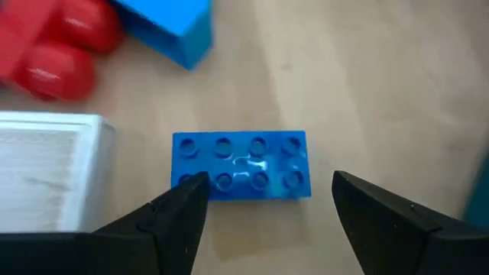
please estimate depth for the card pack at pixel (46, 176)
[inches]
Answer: ~4.1 in
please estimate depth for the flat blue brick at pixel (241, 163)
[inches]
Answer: ~4.5 in
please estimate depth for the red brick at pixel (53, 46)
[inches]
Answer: ~4.6 in
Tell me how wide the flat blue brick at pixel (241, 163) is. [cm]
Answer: ~3.1 cm
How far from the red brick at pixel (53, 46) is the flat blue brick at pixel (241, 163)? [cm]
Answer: ~10.5 cm
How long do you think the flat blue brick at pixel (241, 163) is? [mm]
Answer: ~64 mm
